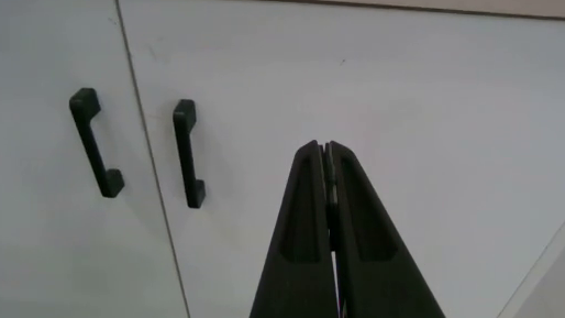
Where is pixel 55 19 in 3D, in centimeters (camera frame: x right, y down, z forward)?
(-16.3, -10.0, 26.5)

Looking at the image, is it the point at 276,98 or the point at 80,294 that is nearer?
the point at 276,98

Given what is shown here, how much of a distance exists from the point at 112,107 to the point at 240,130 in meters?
0.11

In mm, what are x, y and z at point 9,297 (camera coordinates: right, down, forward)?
(-389, 198, 524)

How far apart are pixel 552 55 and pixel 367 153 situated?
15.3cm

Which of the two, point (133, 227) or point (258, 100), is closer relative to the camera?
point (258, 100)

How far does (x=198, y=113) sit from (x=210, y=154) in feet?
0.14

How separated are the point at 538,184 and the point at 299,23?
0.866ft

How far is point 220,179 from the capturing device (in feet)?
1.14

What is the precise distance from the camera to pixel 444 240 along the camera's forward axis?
14.67 inches

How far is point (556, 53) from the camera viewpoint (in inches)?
9.66

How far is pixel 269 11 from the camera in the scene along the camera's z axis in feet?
0.81

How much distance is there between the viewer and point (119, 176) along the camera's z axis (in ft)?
1.14

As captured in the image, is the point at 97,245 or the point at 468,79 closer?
the point at 468,79

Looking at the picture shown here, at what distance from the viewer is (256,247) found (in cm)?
40.3

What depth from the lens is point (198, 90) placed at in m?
0.29

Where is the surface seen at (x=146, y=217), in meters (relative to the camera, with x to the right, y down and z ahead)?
(-0.143, 0.063, 0.387)

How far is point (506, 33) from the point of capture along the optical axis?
0.786 feet

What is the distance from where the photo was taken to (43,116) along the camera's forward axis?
1.048 ft

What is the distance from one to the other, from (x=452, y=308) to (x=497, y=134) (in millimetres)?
276

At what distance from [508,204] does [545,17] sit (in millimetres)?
179
